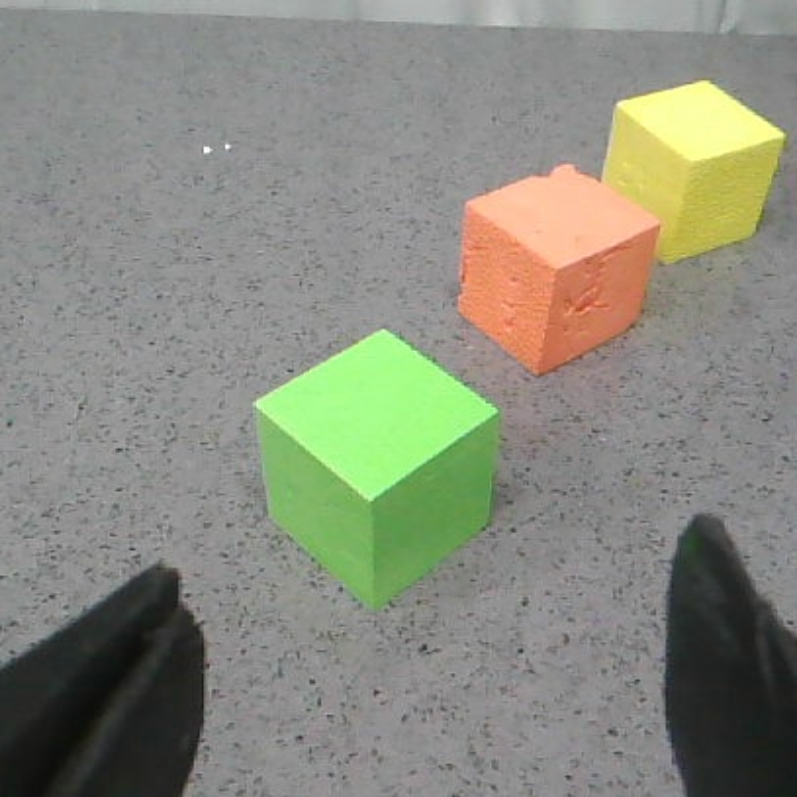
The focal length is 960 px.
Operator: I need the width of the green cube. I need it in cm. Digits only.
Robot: 8.6
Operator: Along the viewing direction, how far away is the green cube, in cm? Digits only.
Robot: 31.3
